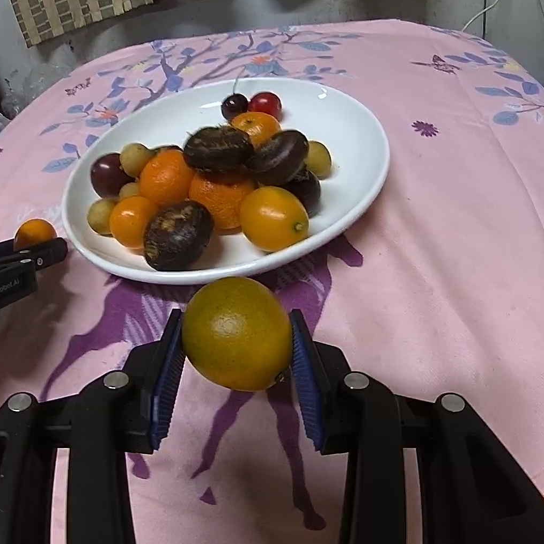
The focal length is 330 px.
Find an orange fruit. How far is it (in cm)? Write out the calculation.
Position in the image: (129, 217)
Endpoints: (120, 243), (141, 195)
Span in pixels = sqrt((141 - 120)^2 + (243 - 195)^2) = 52 px
Physical span ≈ 3.3 cm
Depth = focal length * physical span / span in pixels = 330 * 3.3 / 52 = 20.9 cm
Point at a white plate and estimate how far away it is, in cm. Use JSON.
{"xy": [323, 112], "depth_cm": 28.0}
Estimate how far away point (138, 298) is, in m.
0.199
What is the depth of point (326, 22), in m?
0.841
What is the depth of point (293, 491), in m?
0.112
